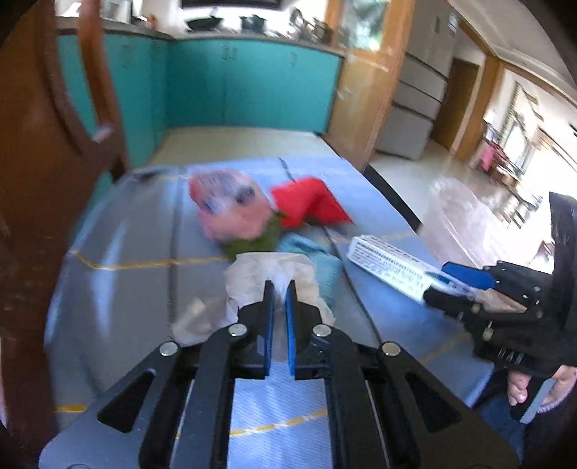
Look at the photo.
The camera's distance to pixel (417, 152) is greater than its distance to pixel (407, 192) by 0.48 m.
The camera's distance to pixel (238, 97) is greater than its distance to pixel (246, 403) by 1.24 m.
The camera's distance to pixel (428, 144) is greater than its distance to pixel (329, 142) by 1.17 m.
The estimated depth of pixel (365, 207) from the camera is 0.30 m.
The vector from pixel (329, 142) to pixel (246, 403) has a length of 1.84 m.
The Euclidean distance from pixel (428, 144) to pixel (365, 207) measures 3.64 m.
